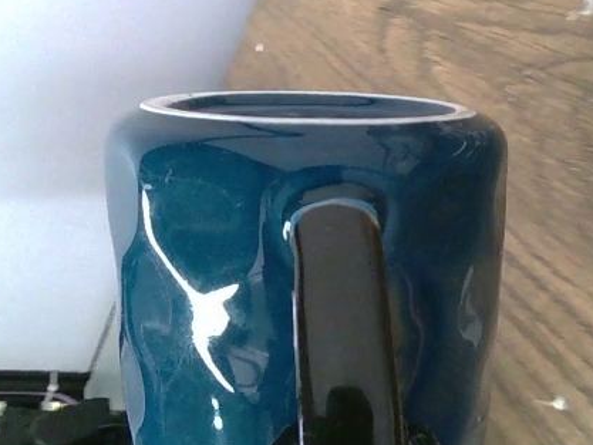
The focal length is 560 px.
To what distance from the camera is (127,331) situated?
107mm

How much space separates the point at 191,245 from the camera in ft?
0.302

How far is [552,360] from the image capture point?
0.203 metres

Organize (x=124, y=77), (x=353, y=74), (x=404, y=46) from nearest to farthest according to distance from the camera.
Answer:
1. (x=404, y=46)
2. (x=353, y=74)
3. (x=124, y=77)

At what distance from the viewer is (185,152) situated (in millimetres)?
91

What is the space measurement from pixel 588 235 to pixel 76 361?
0.734 metres

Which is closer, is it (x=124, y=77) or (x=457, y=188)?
(x=457, y=188)

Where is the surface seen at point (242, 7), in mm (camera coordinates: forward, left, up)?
(588, 54, 220)

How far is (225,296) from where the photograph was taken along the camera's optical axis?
9.1 centimetres

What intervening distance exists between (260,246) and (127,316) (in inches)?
1.33

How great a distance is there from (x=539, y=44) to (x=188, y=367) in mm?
215

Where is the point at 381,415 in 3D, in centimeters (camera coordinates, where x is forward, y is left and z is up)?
(6.8, -1.1, -2.4)

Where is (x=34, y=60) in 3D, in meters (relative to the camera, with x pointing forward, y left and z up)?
(0.553, 0.245, 0.152)

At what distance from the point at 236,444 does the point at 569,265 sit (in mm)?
161

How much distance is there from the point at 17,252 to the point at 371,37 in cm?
49.8

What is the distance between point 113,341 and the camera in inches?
28.72

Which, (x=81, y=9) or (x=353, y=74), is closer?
(x=353, y=74)

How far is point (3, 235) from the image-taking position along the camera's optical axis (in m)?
0.640

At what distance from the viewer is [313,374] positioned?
70mm

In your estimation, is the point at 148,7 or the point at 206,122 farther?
the point at 148,7

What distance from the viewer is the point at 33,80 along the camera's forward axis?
562 mm

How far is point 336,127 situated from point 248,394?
0.047 m

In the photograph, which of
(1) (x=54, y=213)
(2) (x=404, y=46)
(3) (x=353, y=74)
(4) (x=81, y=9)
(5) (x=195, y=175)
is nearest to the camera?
(5) (x=195, y=175)
